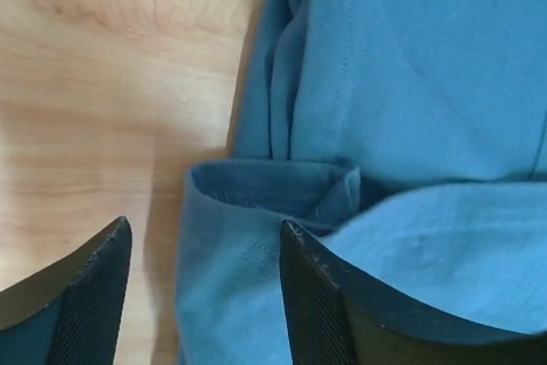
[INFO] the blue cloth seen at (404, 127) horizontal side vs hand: right
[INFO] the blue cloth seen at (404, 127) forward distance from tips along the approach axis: 51 mm
